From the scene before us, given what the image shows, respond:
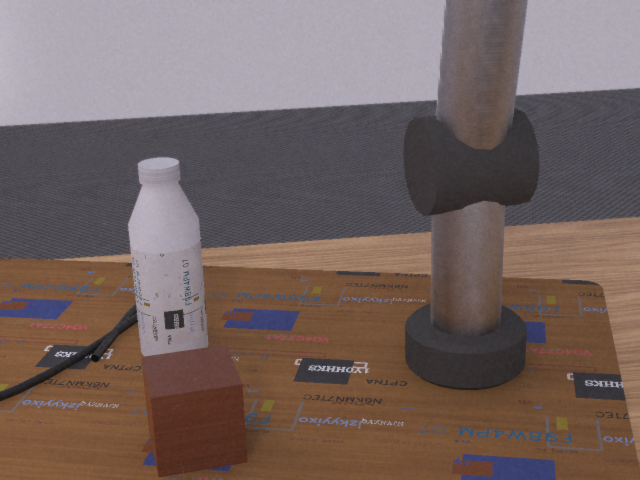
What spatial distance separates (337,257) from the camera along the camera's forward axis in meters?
0.98

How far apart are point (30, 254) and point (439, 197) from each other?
9.794ft

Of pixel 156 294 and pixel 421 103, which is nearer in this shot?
pixel 156 294

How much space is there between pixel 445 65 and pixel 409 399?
0.23 metres

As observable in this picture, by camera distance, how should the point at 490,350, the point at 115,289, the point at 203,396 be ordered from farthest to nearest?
the point at 115,289 → the point at 490,350 → the point at 203,396

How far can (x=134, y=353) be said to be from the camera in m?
0.81

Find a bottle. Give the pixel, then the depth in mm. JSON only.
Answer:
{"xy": [167, 262], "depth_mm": 760}

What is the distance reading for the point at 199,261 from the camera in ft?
2.56

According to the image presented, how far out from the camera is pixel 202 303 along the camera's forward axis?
0.79 m

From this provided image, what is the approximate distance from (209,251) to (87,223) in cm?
284.2

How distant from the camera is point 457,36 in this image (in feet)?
2.14

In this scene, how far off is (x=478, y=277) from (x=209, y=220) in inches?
120.65

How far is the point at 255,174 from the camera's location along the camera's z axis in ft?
13.93

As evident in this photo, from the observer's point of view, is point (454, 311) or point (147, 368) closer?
point (147, 368)

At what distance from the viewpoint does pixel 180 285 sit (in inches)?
30.29

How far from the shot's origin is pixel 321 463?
654 mm

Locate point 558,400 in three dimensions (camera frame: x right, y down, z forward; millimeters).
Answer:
(166, 111, 719)

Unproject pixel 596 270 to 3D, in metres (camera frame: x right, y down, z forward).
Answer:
(0.249, 0.027, 0.934)
